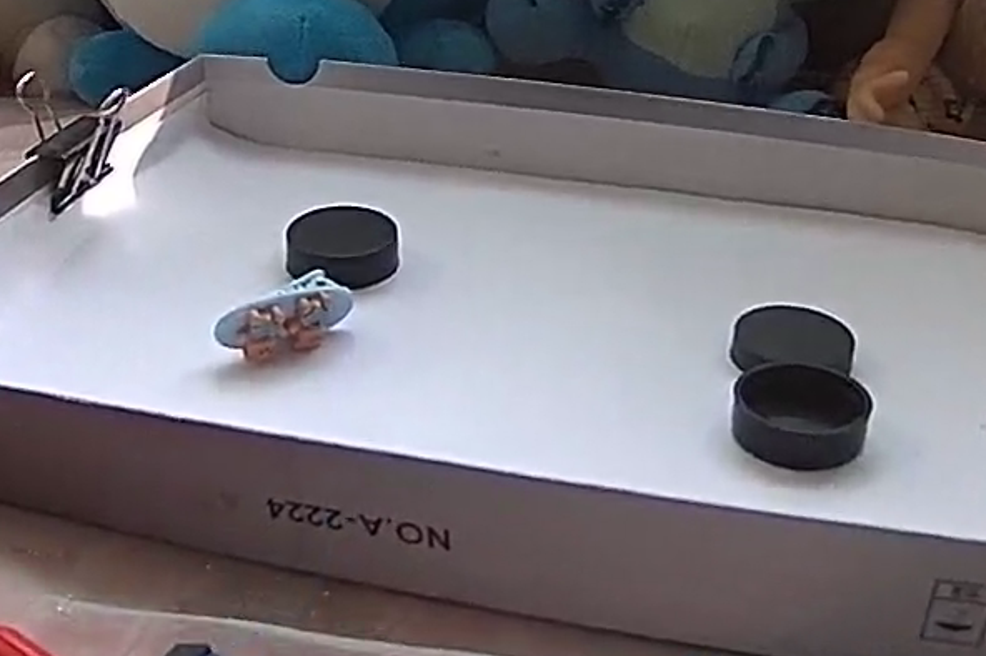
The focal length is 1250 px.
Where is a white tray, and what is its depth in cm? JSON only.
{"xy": [640, 558], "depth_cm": 22.3}
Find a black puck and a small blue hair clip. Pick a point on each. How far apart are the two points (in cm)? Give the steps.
Black puck: pixel (343, 242), depth ≈ 36.1 cm
Small blue hair clip: pixel (282, 320), depth ≈ 32.2 cm
Gap in the image plane ≈ 2.8 cm
Depth gap = 36.1 − 32.2 = 3.9 cm
Distance = √(gap in the image plane² + depth gap²) = √(2.8² + 3.9²) = 4.8 cm
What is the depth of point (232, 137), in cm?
46.0
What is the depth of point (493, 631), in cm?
23.6
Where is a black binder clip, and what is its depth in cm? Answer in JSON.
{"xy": [77, 154], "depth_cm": 37.0}
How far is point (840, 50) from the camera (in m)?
0.487
